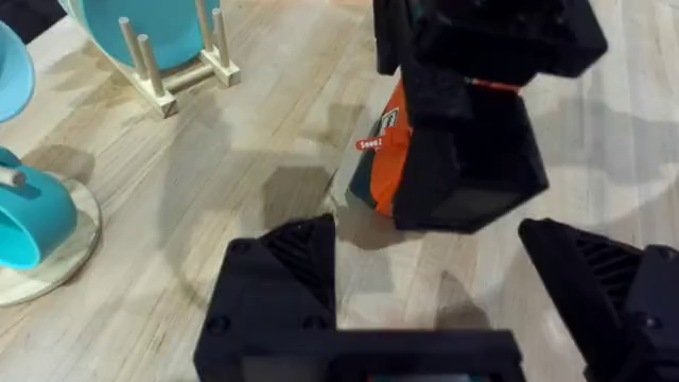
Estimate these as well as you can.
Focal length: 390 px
**Depth estimate for the spot at pixel (575, 154), please.**
0.395 m

**Give the 3D distance separating the spot at pixel (105, 318) and the spot at pixel (567, 54).**
0.289 m

**Work out how far the spot at pixel (105, 318) is from the camera's viewpoint.**
0.252 m

**Range to the spot at pixel (58, 360)?**
0.236 m

